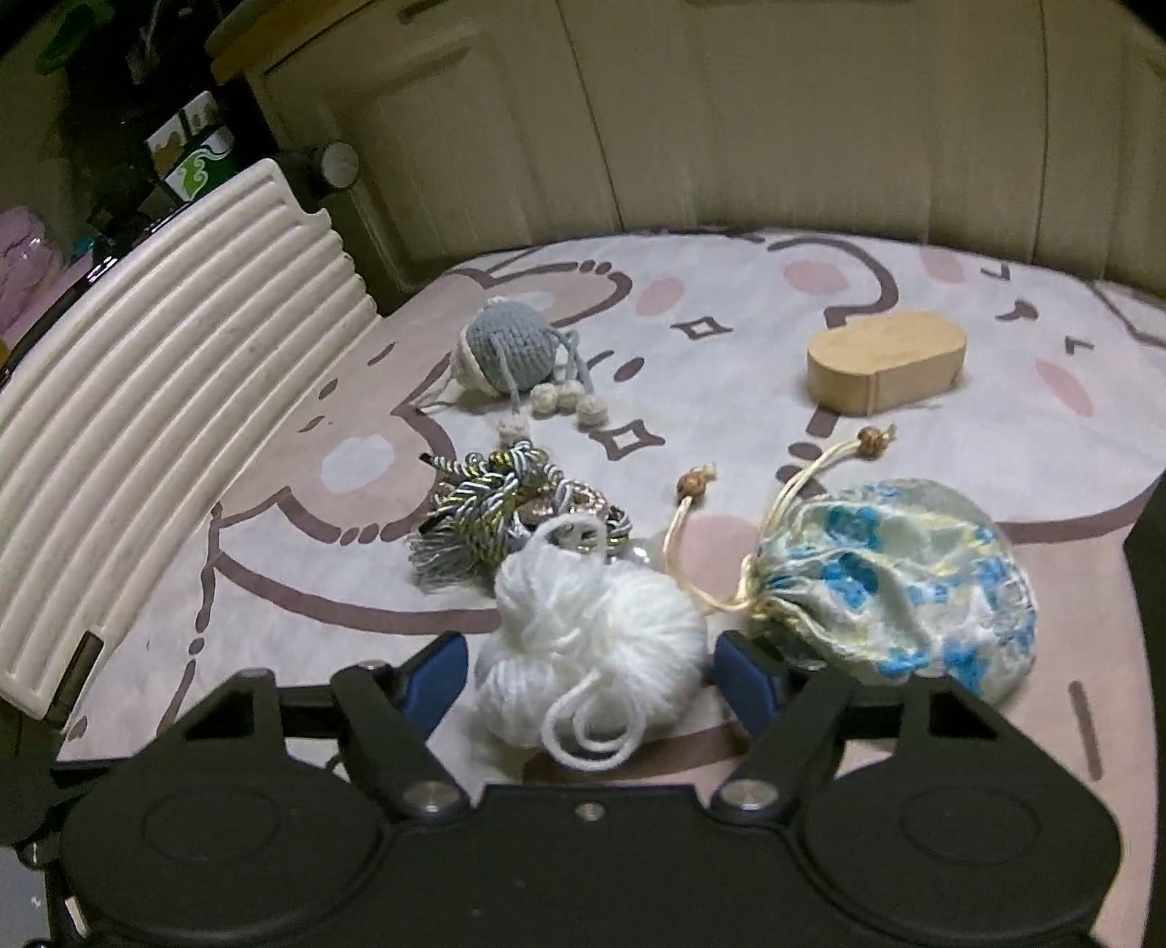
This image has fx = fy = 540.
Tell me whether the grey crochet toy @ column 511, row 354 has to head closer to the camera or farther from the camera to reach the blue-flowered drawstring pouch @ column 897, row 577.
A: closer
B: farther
A
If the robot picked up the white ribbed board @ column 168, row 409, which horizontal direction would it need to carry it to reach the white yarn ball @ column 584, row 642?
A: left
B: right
B
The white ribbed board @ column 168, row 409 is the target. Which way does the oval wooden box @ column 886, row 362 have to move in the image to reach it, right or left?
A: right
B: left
B
